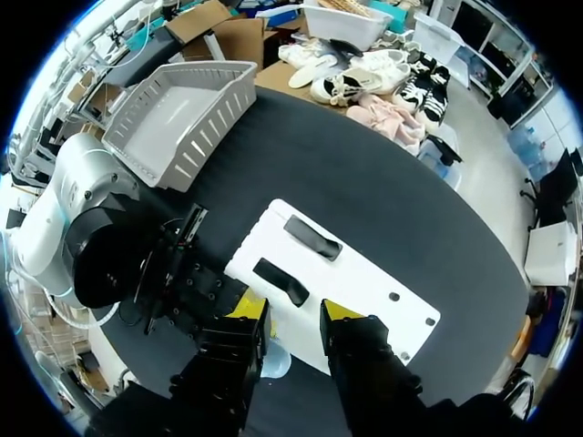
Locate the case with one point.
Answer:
(274, 363)

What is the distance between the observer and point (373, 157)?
0.26 meters

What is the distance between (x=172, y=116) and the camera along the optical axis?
12.23 inches

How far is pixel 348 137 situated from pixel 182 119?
13.08 inches

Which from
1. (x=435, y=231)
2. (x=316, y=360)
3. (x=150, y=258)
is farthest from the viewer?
(x=435, y=231)

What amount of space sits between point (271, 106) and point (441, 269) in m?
0.38

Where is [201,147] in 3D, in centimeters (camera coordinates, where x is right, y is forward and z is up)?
(-14.1, 24.5, 12.2)

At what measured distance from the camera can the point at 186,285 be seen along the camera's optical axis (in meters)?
0.12

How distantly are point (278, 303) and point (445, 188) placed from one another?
12.30 inches

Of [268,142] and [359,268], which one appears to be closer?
[359,268]

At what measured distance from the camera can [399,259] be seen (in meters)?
0.23

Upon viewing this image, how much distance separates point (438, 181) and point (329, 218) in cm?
19.8

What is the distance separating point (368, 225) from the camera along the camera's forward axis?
241 millimetres

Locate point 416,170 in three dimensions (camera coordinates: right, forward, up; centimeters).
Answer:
(18.9, 24.8, 9.0)

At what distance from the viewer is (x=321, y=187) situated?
10.02 inches

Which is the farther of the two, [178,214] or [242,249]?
[178,214]

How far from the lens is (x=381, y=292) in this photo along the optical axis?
0.22 m

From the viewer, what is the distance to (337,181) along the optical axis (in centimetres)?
25.4
